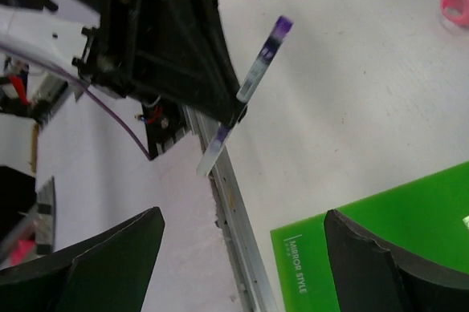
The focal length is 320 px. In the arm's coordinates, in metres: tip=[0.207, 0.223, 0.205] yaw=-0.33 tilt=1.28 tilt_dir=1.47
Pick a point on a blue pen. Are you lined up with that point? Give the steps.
Blue pen: at (283, 26)
Going straight down, the gripper lands at: (370, 248)
Offset right in the image ≈ 0.017 m (measured parallel to the ground, though from here the point appears left of the landing spot)
Offset up in the image ≈ 0.110 m
Image right, in the arm's axes = (cos(yaw), sin(yaw)) = (cos(-0.33), sin(-0.33)) = (0.946, -0.324)
Image up, in the arm's axes = (-sin(yaw), cos(yaw)) = (0.324, 0.946)
Move = offset right * image right + offset up * image up = 0.017 * (0.946, -0.324) + 0.110 * (0.324, 0.946) = (0.052, 0.099) m
Goal = tip + move = (0.207, 0.223) + (0.052, 0.099) = (0.259, 0.322) m
Length of the move = sqrt(0.052^2 + 0.099^2) = 0.112 m
Lined up (within 0.02 m)? 0.112 >= 0.02, so no
